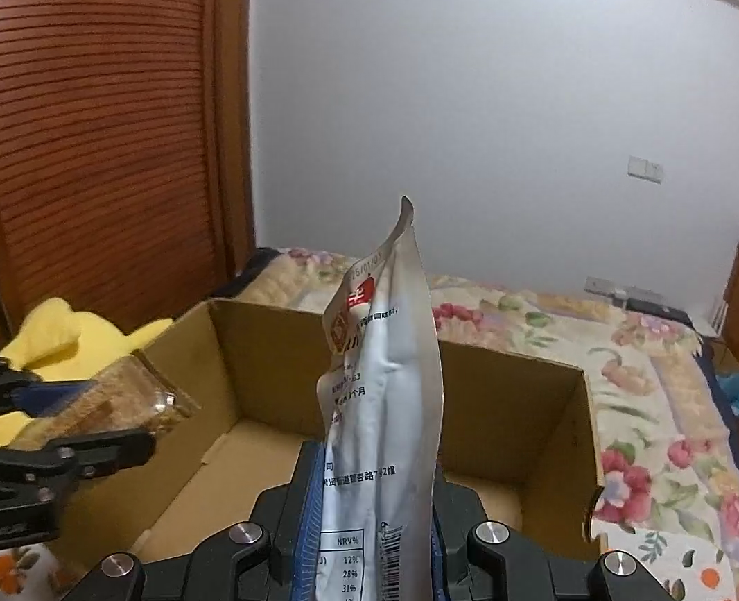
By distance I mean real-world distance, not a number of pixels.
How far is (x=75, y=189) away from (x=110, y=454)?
0.835m

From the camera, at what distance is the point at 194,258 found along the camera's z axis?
1.168 metres

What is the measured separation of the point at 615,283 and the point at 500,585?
2.143 metres

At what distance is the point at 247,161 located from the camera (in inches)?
81.54

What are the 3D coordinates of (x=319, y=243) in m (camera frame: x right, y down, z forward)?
(-0.273, -0.310, 2.311)

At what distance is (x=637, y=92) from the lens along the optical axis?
144.1cm

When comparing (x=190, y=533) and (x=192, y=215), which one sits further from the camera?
(x=192, y=215)

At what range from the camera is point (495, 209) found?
1.919 metres

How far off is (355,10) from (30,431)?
83.51 inches

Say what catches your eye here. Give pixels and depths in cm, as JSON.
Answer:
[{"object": "box", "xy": [516, 382], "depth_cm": 28.5}, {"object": "silver foil pouch", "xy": [384, 458], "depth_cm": 9.0}]

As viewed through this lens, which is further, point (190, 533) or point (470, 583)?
point (190, 533)

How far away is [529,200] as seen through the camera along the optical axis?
184.1 cm

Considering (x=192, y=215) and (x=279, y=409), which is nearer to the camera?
(x=279, y=409)

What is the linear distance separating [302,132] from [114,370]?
2084mm

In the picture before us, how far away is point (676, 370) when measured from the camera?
934 mm

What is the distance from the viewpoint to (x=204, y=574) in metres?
0.059

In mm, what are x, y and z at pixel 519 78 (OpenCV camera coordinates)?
(653, -987, 1616)

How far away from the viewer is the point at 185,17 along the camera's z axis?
2.892 ft
